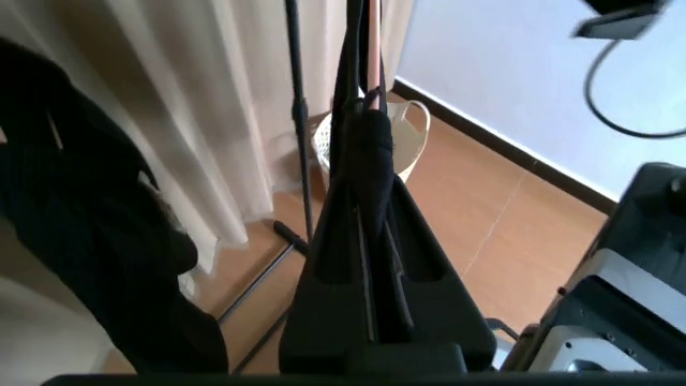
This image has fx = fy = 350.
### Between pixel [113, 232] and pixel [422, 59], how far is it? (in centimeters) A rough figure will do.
approximately 160 cm

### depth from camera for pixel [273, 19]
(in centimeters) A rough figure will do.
approximately 82 cm

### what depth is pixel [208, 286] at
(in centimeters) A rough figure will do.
approximately 129 cm

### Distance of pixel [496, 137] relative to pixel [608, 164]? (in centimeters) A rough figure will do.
approximately 44 cm

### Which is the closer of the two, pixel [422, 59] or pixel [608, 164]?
pixel [608, 164]

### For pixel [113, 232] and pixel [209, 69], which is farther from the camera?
pixel [209, 69]

